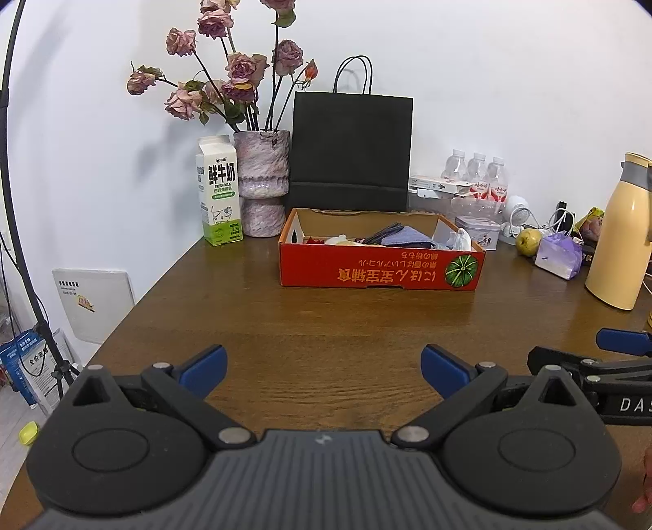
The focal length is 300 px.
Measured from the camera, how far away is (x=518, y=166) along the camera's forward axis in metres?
0.69

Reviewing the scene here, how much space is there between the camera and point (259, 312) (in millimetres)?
403

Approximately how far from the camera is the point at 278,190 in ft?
2.06

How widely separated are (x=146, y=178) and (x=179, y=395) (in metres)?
0.84

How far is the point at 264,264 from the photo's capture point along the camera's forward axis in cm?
54.1

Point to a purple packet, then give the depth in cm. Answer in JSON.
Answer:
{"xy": [558, 254], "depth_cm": 52.0}

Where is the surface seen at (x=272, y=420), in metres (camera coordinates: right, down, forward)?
(-0.045, 0.130, 0.241)

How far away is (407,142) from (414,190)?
0.11 metres

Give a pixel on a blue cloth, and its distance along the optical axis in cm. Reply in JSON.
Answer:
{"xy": [407, 237], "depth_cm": 52.7}

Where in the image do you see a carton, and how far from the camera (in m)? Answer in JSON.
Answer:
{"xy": [217, 191], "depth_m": 0.582}

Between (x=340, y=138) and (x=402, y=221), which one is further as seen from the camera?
(x=402, y=221)

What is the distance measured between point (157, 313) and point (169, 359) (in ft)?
0.36

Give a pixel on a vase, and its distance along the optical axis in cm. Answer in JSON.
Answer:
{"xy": [263, 186], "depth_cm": 61.3}

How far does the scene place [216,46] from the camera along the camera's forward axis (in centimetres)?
57.5

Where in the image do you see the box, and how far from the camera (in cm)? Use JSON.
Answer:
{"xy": [378, 273], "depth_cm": 45.2}

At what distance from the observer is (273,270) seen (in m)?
0.52

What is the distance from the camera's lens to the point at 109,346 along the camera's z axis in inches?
12.02

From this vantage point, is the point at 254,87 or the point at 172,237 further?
the point at 172,237

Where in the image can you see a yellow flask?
[623, 232]

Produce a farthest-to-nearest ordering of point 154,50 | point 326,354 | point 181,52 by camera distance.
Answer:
point 154,50 → point 181,52 → point 326,354

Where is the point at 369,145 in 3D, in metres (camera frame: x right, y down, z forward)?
(0.095, -0.262, 0.589)

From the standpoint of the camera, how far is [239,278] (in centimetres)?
48.9

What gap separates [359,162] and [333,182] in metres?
0.07
